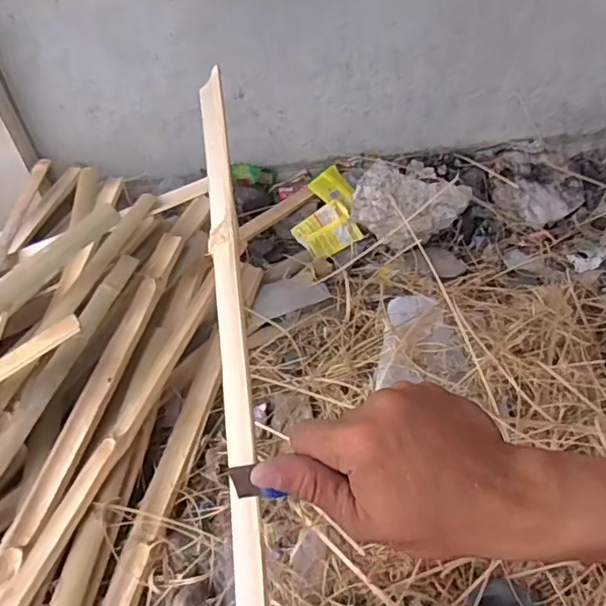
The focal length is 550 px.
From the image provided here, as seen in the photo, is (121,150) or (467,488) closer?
(467,488)

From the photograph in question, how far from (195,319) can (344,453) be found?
675mm

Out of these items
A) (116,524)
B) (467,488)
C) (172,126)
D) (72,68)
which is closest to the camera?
(467,488)

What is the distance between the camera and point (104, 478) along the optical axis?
75.1 cm

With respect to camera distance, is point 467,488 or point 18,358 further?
point 18,358

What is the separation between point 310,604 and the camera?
664 millimetres

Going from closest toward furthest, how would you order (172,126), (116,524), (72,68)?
1. (116,524)
2. (72,68)
3. (172,126)

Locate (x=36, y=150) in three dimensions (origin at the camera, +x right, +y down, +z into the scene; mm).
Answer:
(-513, -291, 1116)

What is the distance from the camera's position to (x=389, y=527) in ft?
0.87

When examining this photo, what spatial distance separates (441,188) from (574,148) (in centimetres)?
39.5

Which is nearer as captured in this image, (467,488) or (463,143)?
(467,488)

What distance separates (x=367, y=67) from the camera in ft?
3.55

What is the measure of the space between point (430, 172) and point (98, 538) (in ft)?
3.08

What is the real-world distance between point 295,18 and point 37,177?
554mm

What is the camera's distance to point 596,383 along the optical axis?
768 mm

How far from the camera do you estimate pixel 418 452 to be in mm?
269

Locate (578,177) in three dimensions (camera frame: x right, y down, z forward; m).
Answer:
(0.615, -0.277, 1.215)

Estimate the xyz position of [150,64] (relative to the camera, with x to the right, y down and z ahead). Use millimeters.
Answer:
(-277, -434, 1058)

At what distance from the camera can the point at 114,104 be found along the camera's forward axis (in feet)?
3.60

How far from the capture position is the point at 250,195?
119.3 cm

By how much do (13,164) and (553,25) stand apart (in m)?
1.06

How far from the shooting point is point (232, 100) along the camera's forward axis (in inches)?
43.77

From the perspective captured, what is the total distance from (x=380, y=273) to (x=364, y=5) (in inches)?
18.43
